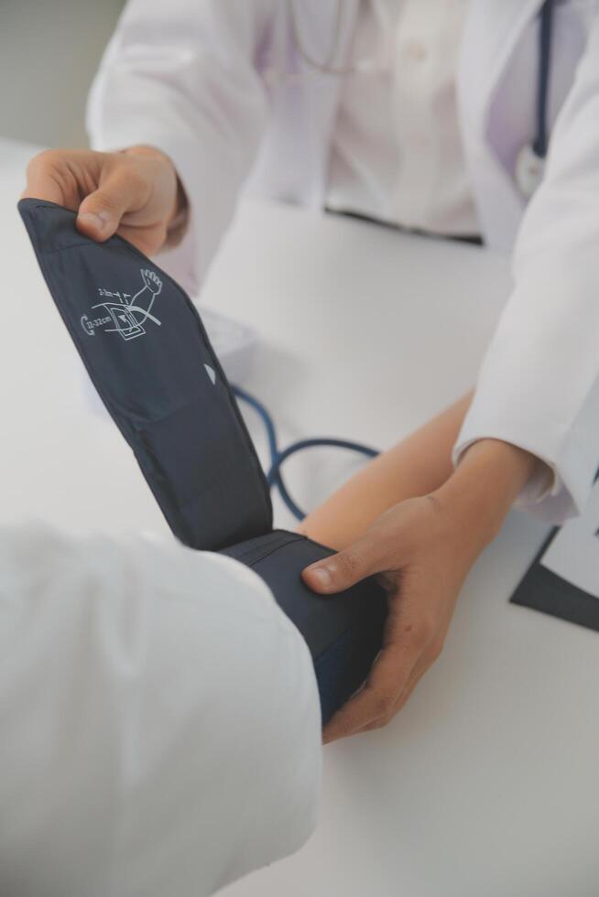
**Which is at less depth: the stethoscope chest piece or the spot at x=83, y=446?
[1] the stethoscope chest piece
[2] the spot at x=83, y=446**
2

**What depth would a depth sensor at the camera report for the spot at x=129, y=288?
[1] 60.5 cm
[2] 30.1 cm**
1

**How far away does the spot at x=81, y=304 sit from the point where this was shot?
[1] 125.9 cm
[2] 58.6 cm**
2

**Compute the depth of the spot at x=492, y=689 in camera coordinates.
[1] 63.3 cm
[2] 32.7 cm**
1

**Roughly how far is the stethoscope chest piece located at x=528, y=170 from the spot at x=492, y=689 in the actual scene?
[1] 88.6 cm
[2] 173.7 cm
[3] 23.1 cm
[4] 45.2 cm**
4

